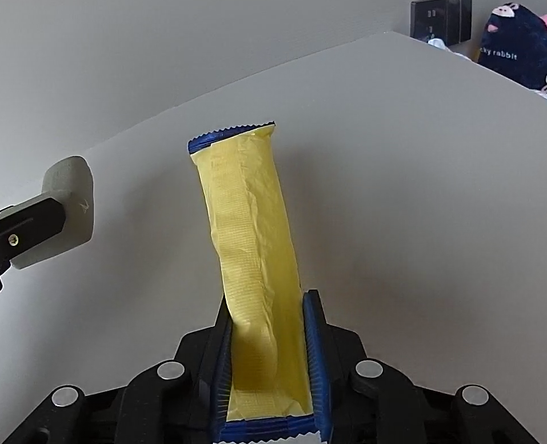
Q: What is the depth value of the tabletop at column 471, row 232 (inches)?
A: Along the camera's viewing axis, the tabletop at column 471, row 232 is 7.1 in out.
Q: If you stretched a string from the yellow wrapper at column 254, row 255 straight to the tabletop at column 471, row 232, how long would it be (inches)?
A: The yellow wrapper at column 254, row 255 and the tabletop at column 471, row 232 sit about 5.5 in from each other.
Q: What depth would a depth sensor at the camera report for the yellow wrapper at column 254, row 255 (inches)?
A: Along the camera's viewing axis, the yellow wrapper at column 254, row 255 is 4.5 in out.
Q: Estimate depth: pixel column 514, row 130. Answer in inches.
A: In camera coordinates, pixel column 514, row 130 has a depth of 9.4 in.
Q: Next: pixel column 229, row 371 or pixel column 316, row 25, which is closer to the camera?
A: Of pixel column 229, row 371 and pixel column 316, row 25, the lower depth value goes to pixel column 229, row 371.
Q: Camera-to-pixel column 484, row 100 range (inches)?
A: The camera sees pixel column 484, row 100 at a depth of 10.7 in.
